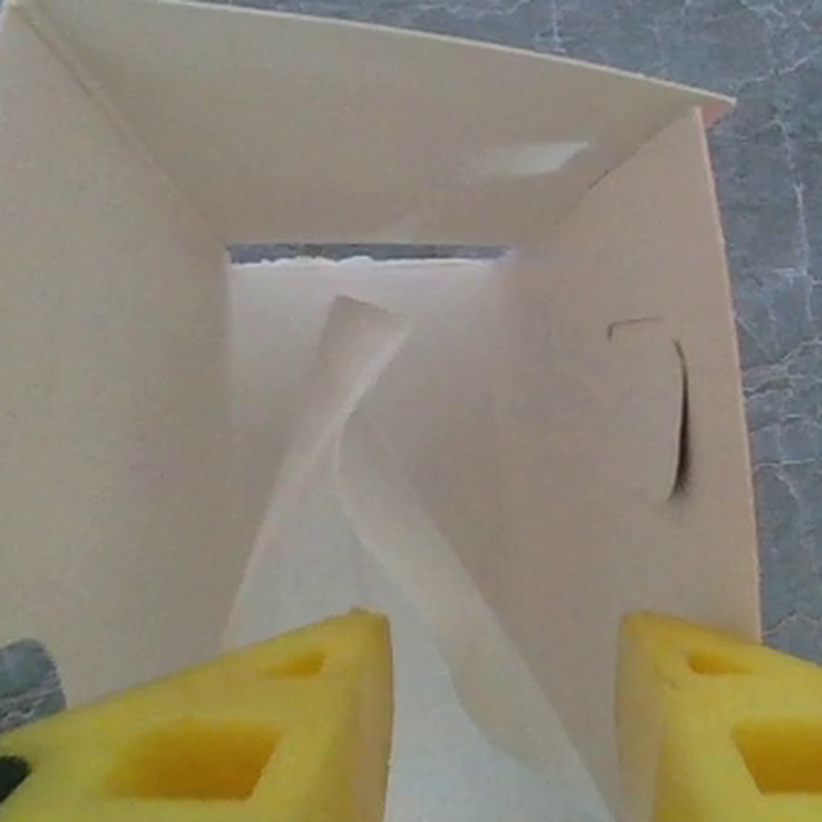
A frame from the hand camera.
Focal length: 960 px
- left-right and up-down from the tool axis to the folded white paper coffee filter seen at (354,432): left by 0.030 m, down by 0.035 m
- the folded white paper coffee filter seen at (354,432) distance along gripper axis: 0.091 m
